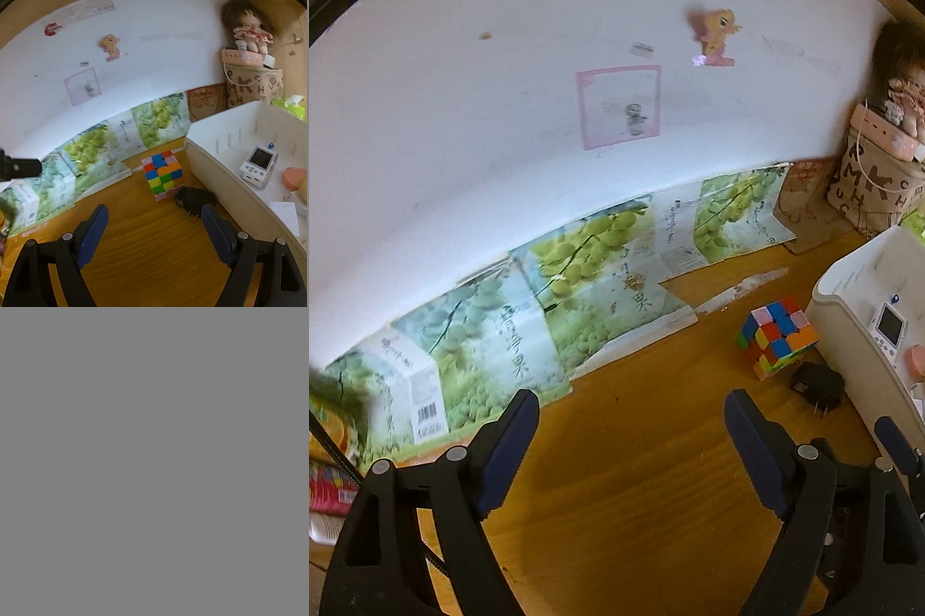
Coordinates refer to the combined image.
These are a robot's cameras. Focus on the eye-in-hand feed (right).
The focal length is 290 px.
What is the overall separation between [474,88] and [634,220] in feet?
0.684

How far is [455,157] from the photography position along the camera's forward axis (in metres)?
0.172

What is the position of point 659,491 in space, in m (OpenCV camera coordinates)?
(0.037, 0.164, 0.222)

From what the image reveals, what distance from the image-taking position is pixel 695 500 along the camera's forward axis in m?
0.213

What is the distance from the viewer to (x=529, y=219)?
0.808 feet

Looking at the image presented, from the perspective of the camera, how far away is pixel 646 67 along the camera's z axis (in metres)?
0.175

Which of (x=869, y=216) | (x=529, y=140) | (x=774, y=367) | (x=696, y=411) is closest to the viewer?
(x=529, y=140)

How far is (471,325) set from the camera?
0.306 meters

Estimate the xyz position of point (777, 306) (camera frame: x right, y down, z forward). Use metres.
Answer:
(0.155, -0.002, 0.252)

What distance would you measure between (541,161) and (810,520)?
25.9 centimetres

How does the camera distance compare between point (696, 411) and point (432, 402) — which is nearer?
point (696, 411)

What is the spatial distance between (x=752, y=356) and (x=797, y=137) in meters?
0.302

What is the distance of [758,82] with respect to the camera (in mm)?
211

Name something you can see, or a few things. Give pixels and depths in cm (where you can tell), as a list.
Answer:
- white bin (851, 342): 21.1 cm
- lettered bag (879, 188)
- multicoloured puzzle cube (778, 339): 23.3 cm
- black plug adapter (817, 386): 23.1 cm

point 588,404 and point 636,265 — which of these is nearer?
point 588,404

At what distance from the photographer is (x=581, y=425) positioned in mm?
265

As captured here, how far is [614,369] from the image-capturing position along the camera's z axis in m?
0.295

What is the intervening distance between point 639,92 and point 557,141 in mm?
80
